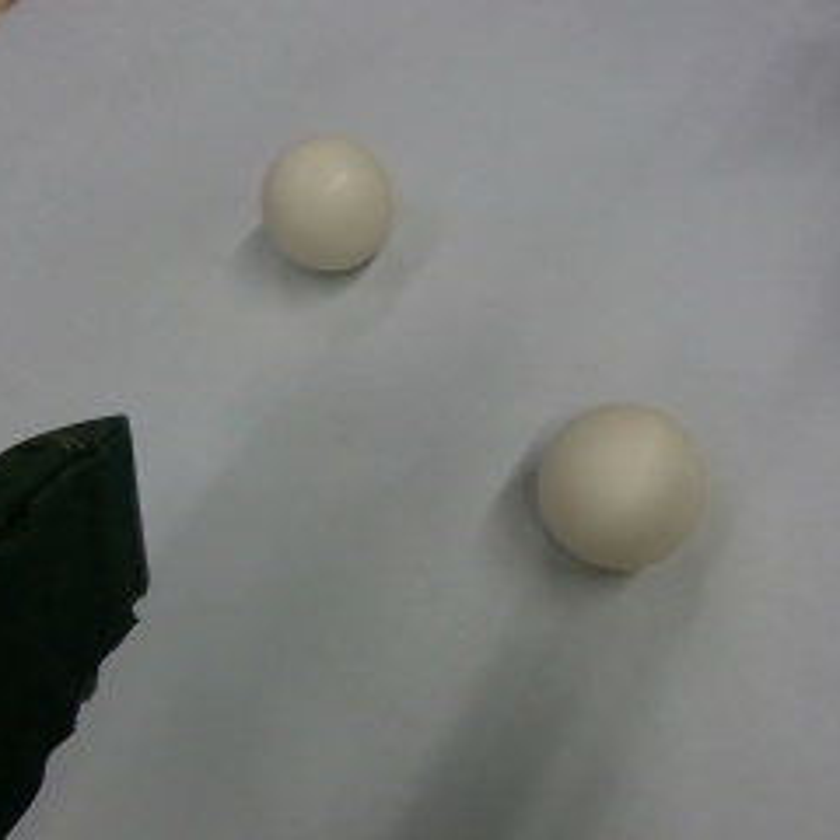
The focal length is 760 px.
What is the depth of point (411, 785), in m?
0.175
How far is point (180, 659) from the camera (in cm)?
19.1
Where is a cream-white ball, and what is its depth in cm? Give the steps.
Pixel: (327, 190)
Opposite edges: (327, 138), (327, 271)
Size in pixels = 271 - 138 = 133 px
True size: about 3.8 cm
Depth = focal length * true size / size in pixels = 760 * 3.8 / 133 = 21.7 cm
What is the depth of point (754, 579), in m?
0.194
